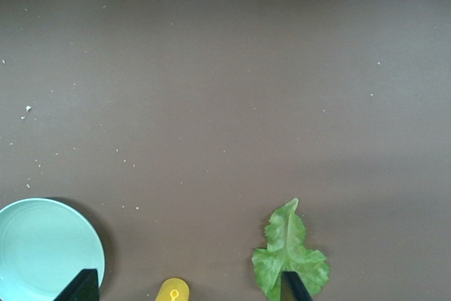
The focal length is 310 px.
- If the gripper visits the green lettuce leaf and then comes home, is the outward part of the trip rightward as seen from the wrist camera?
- yes
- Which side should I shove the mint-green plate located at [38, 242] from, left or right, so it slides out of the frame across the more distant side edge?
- left
